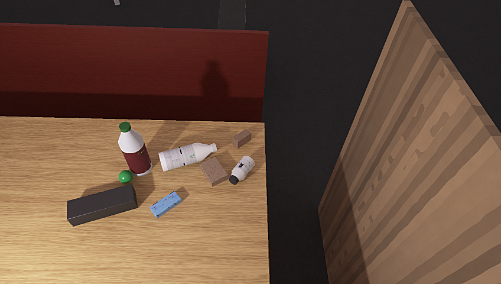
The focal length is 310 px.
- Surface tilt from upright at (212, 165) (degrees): 90
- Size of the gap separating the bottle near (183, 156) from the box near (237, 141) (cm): 7
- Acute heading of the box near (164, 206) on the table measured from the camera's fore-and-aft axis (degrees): 46
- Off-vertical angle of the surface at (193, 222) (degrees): 90
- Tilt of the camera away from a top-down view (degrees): 40
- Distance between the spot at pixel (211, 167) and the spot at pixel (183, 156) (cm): 10
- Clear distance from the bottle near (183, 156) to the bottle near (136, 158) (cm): 3
